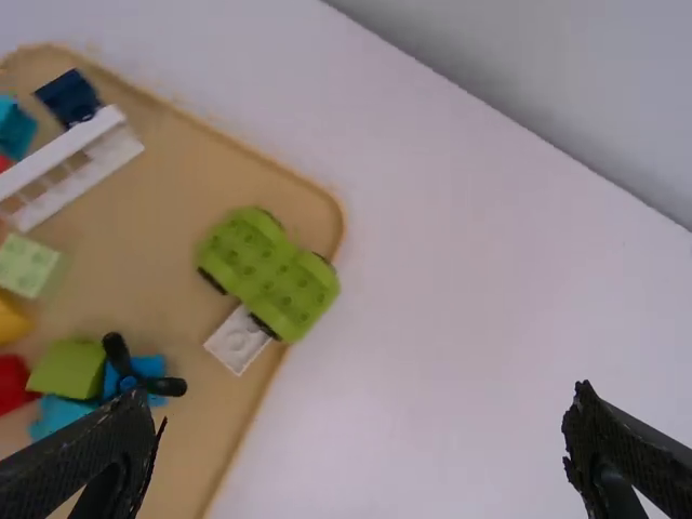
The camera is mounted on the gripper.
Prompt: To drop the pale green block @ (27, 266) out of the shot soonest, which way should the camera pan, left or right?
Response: right

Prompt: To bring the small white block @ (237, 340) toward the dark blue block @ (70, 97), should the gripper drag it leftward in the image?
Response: yes

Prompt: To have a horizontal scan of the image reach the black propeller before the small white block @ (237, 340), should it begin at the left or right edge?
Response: left

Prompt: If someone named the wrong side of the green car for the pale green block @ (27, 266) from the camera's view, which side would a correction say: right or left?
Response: left

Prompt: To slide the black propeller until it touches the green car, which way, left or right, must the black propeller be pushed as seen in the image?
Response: right

